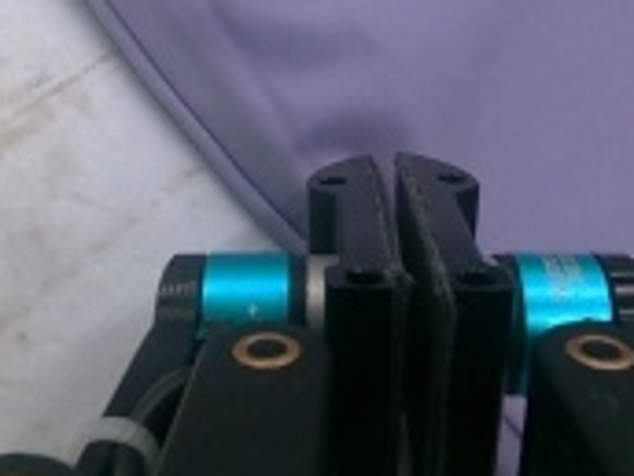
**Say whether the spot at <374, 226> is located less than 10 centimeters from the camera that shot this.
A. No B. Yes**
B.

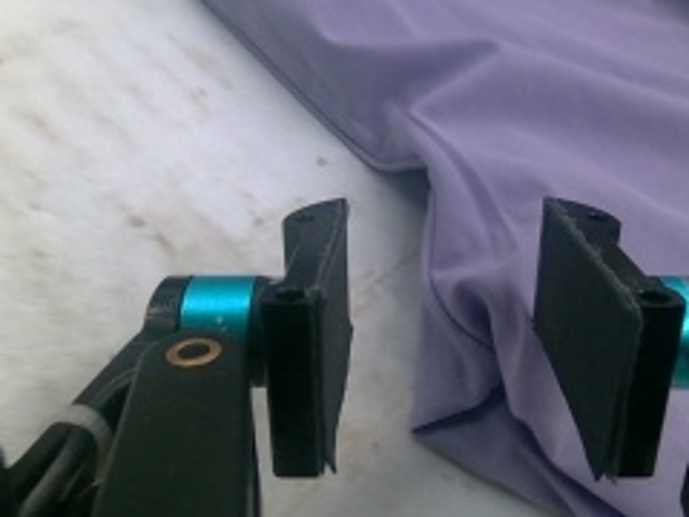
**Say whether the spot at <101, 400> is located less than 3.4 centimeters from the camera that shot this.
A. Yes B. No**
B.

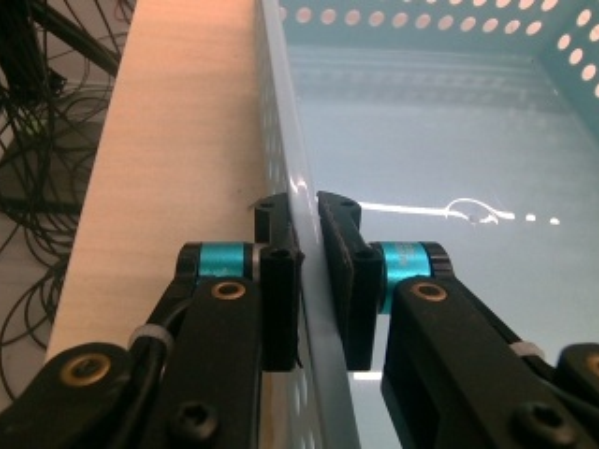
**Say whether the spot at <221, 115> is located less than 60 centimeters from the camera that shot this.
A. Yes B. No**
A.

